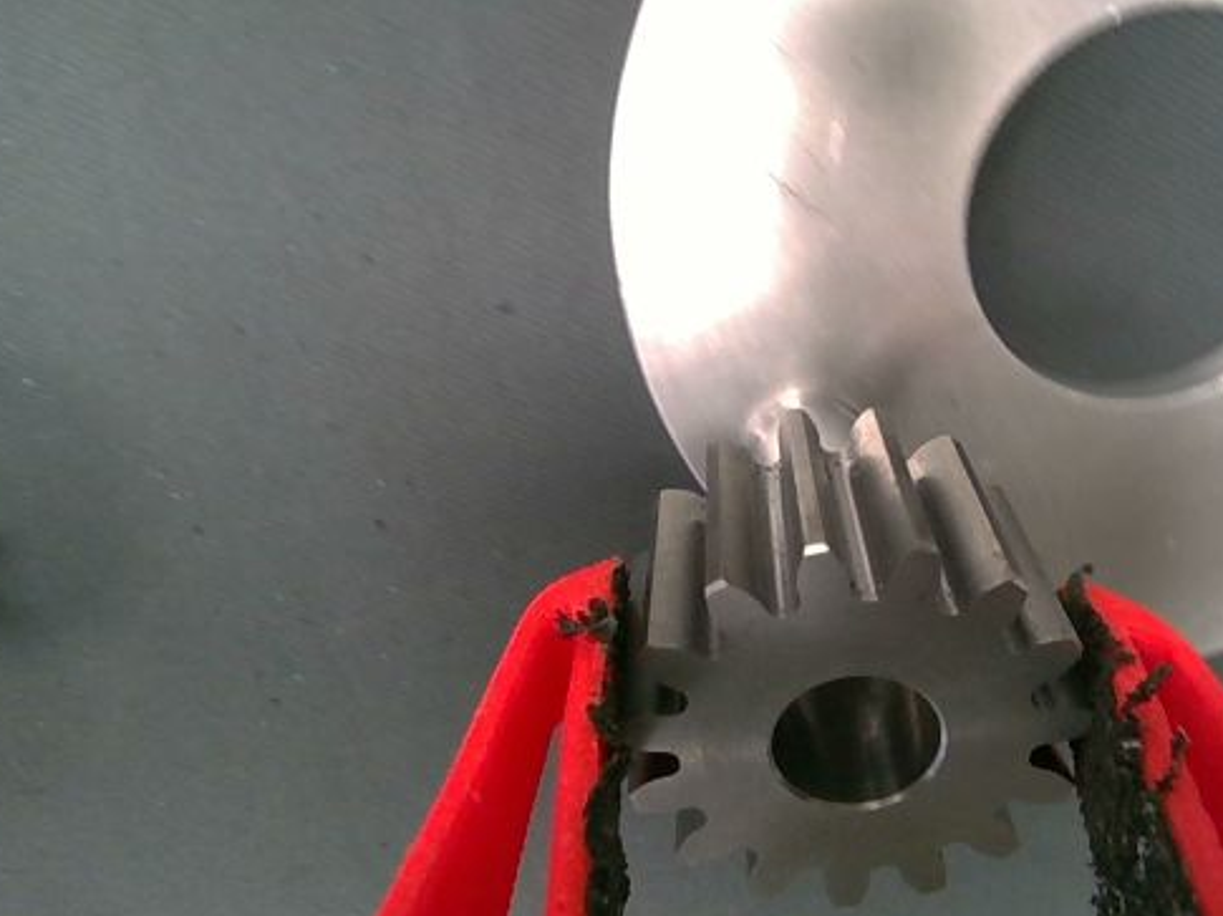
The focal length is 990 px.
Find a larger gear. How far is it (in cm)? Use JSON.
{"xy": [861, 647], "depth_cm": 8.1}
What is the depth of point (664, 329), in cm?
12.5
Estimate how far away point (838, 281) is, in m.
0.124
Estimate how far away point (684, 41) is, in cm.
11.4
